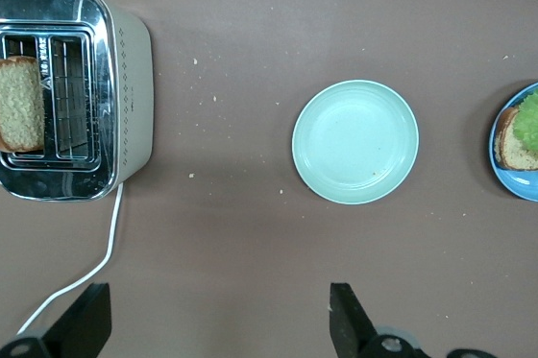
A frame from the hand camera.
From the fingertips, how far forward (along the gripper axis) is the bread slice seen at column 10, row 97? In inches, please. ~9.3 inches
From the fingertips, how far forward (along the gripper axis) is the toaster seen at column 89, row 45? In inches, please. ~10.0 inches
left/right distance from the fingertips to the bread slice seen at column 10, row 97
In inches, please. left: 9.4 inches
As the gripper's camera sees it, which way, up or down, to aim at the bread slice seen at column 10, row 97? up
How far left or right should I steer the arm to line up with the toaster seen at column 89, row 45? In inches, please. left: 6.3 inches
